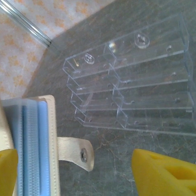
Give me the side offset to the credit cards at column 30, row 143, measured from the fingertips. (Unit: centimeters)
Centering the tool tip on the credit cards at column 30, row 143 calls for a sideways translation of 4 centimeters left.

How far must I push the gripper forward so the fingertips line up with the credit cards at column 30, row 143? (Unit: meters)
The fingertips would come level with the credit cards at column 30, row 143 after a forward move of 0.04 meters.

